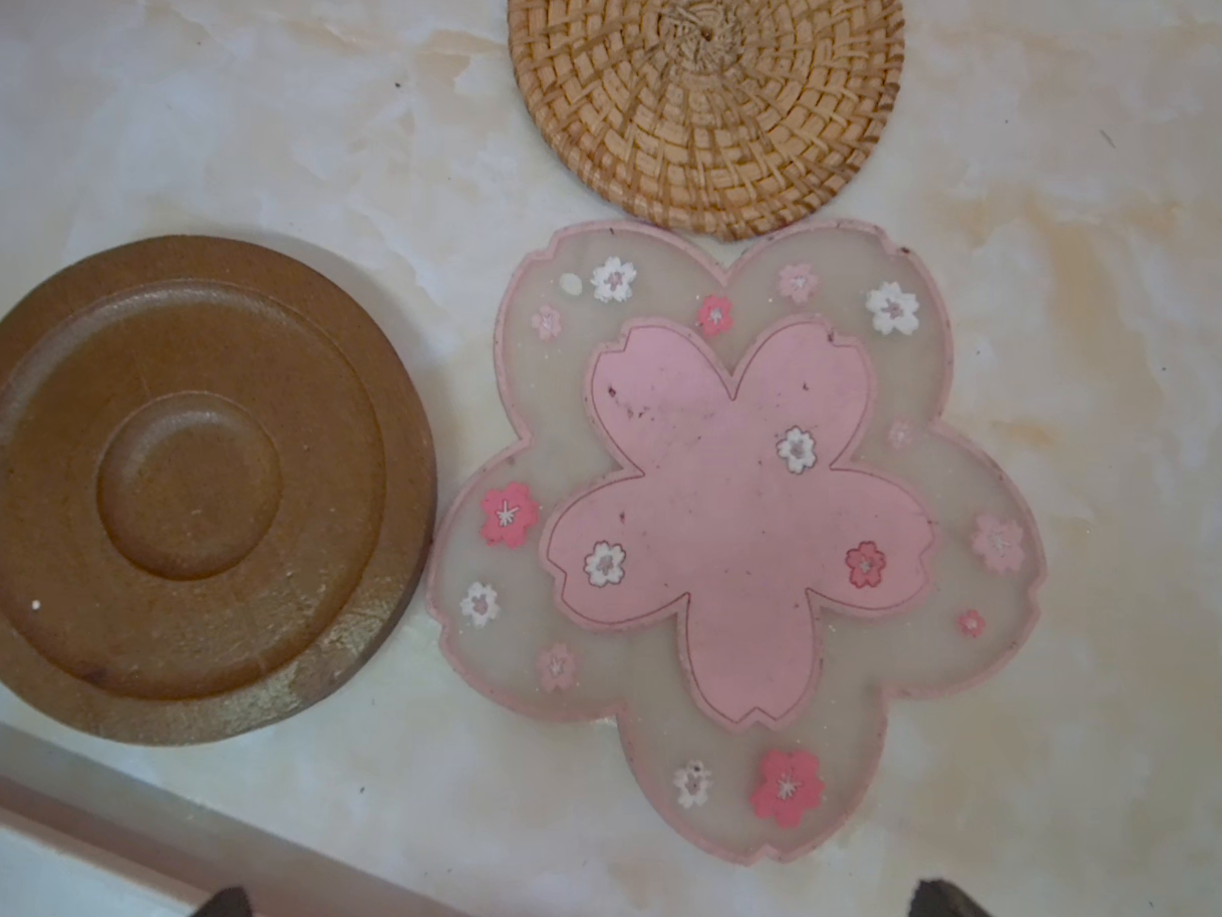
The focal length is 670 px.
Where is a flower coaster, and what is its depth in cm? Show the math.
Pixel: (736, 555)
Endpoints: (496, 329), (983, 676)
Apparent span = sqrt((983 - 496)^2 + (676 - 329)^2) = 598 px
True span ≈ 14.9 cm
Depth = focal length * true span / apparent span = 670 * 14.9 / 598 = 16.7 cm
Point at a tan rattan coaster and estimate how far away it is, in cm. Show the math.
Pixel: (709, 82)
Endpoints: (526, 101), (893, 101)
Apparent span = 893 - 526 = 367 px
True span ≈ 9.9 cm
Depth = focal length * true span / apparent span = 670 * 9.9 / 367 = 18.1 cm
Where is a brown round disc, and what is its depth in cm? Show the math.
Pixel: (182, 459)
Endpoints: (101, 254), (258, 725)
Apparent span = sqrt((258 - 101)^2 + (725 - 254)^2) = 496 px
True span ≈ 10.9 cm
Depth = focal length * true span / apparent span = 670 * 10.9 / 496 = 14.7 cm
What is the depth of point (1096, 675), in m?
0.173
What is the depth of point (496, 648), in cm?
16.4
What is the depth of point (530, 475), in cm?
17.0
